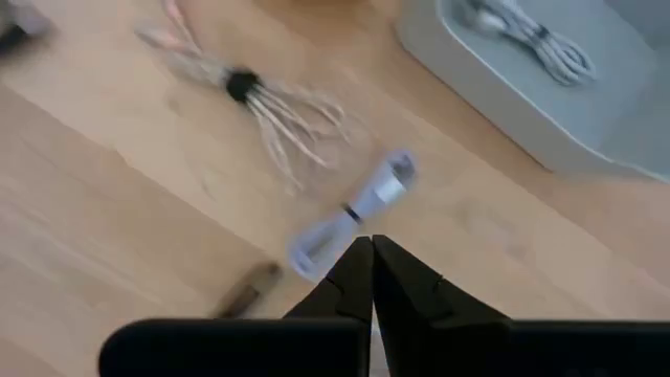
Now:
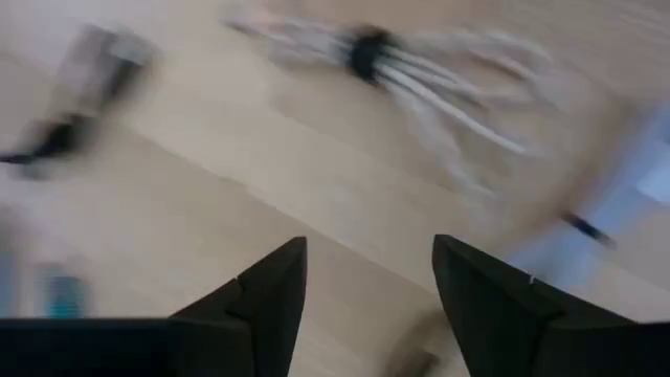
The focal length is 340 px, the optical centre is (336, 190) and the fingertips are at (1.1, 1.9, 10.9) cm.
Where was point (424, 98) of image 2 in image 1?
[273, 122]
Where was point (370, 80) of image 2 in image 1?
[241, 102]
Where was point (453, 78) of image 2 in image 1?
[294, 114]
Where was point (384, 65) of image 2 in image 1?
[250, 95]
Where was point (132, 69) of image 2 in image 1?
[22, 37]
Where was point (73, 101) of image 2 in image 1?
out of view
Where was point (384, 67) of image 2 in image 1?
[250, 96]
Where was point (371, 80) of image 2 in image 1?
[242, 103]
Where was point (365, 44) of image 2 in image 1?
[240, 78]
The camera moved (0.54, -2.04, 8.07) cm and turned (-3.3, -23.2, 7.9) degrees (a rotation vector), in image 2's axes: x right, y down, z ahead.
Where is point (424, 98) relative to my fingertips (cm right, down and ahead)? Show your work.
Same point in image 1: (273, 122)
Lens distortion: small
With the camera's turn undone = (273, 122) rotated by (3.3, 23.2, -7.9) degrees = (402, 101)
Parallax in x = 402 - 424 = -22 px
Pixels from centre = 402 - 336 = 66 px
Depth = (focal length · move right - pixels from centre · move ahead) / parallax = (340 · 0.54 - 66 · 8.07) / (-22) = (183.6 - 532.62) / (-22) = -349.02 / (-22) = 15.9 cm
Right of the camera = (x - centre x) · depth / focal length = (424 - 336) · 15.9 / 340 = 4.1 cm
Down from the camera = (y - centre y) · depth / focal length = (98 - 190) · 15.9 / 340 = -4.3 cm
From the fingertips = (right, down, depth) - fingertips = (4.1, -4.3, 15.9) - (1.1, 1.9, 10.9) = (3.0, -6.2, 5.0) cm
Between the fingers? no
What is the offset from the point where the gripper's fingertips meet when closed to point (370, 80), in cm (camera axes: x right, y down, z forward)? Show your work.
Same point in image 1: (241, 102)
Lens distortion: small
With the camera's turn undone = (241, 102) rotated by (3.3, 23.2, -7.9) degrees = (368, 88)
Parallax in y = 88 - 80 = 8 px, too small to triangulate
Estimated depth ≈ 15.0 cm
Right of the camera = (x - centre x) · depth / focal length = (370 - 336) · 15.0 / 340 = 1.5 cm
Down from the camera = (y - centre y) · depth / focal length = (80 - 190) · 15.0 / 340 = -4.9 cm
From the fingertips = (right, down, depth) - fingertips = (1.5, -4.9, 15.0) - (1.1, 1.9, 10.9) = (0.4, -6.8, 4.1) cm
Between the fingers? no
